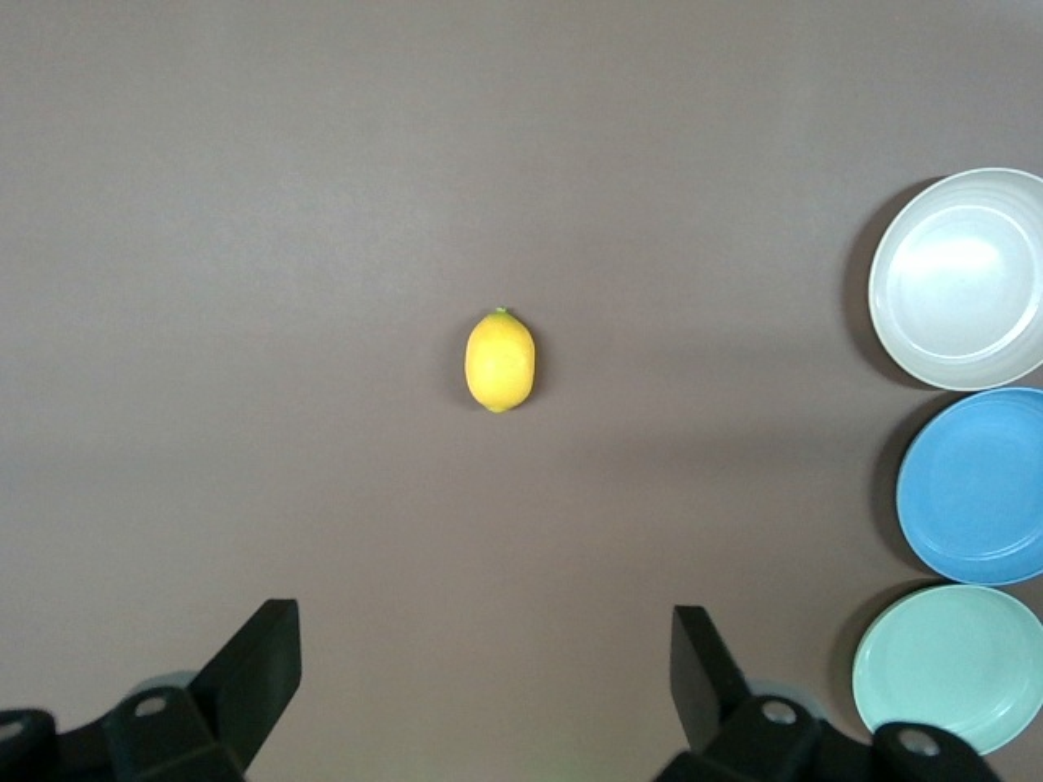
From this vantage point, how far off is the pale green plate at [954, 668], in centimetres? 64.4 cm.
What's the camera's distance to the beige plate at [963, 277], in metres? 0.578 m.
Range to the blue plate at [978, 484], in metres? 0.616 m.
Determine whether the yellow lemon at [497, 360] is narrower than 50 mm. No.
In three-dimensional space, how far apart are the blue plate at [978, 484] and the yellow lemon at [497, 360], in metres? 0.489 m.
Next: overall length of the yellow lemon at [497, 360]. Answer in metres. 0.093 m.
